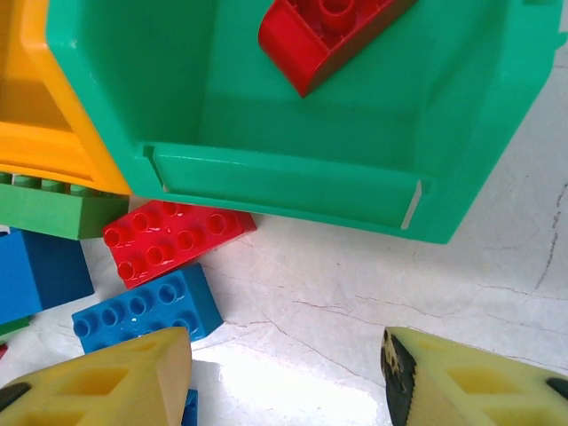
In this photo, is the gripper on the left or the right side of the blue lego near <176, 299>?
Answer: Right
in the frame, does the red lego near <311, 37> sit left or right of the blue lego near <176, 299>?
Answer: Right
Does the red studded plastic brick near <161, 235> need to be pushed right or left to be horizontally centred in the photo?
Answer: Right
